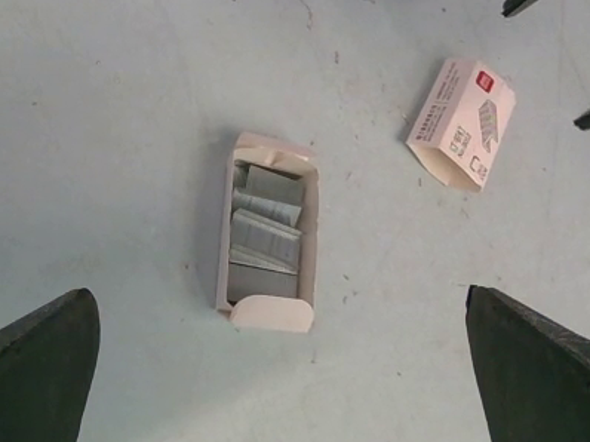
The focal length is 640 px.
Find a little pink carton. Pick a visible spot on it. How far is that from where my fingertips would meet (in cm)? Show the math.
Where the fingertips would meet: pixel (281, 303), depth ≈ 14.9 cm
Little pink carton: pixel (461, 122), depth ≈ 26.7 cm
Forward = object depth − fingertip depth = 26.7 − 14.9 = 11.8 cm
Right of the fingertips ≈ 7.5 cm
Down from the fingertips ≈ -6.2 cm
Distance = √(forward² + right² + down²) = √(11.8² + 7.5² + (-6.2)²) = 15.3 cm
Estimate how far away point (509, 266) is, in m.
0.283
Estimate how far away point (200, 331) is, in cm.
21.1
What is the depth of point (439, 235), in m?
0.268
